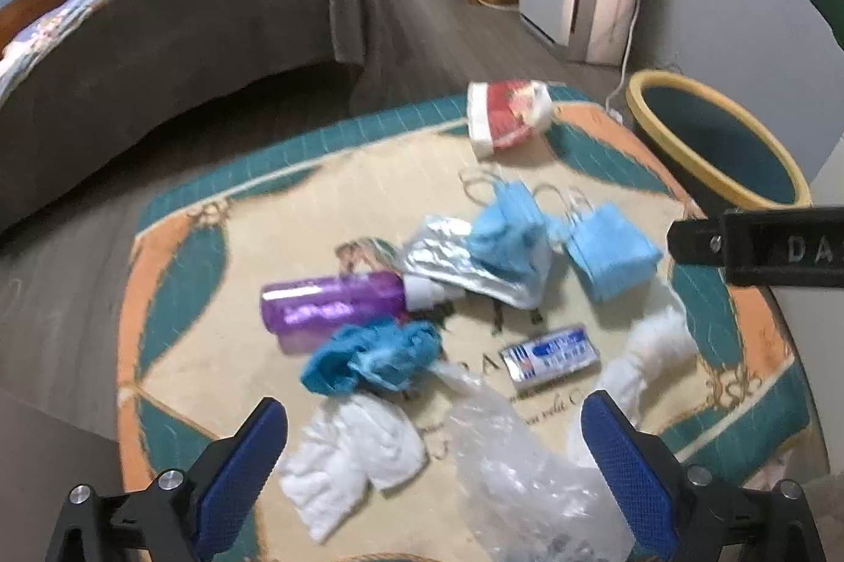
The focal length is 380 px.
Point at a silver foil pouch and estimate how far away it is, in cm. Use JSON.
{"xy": [453, 265], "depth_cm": 23.3}
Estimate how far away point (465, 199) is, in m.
0.289
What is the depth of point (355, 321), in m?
0.220
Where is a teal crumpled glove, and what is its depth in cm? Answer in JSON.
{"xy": [374, 359], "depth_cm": 18.1}
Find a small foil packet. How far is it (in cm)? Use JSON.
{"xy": [548, 359], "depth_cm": 20.7}
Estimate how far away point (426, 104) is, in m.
0.339
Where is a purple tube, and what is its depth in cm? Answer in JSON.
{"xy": [331, 311], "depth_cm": 21.6}
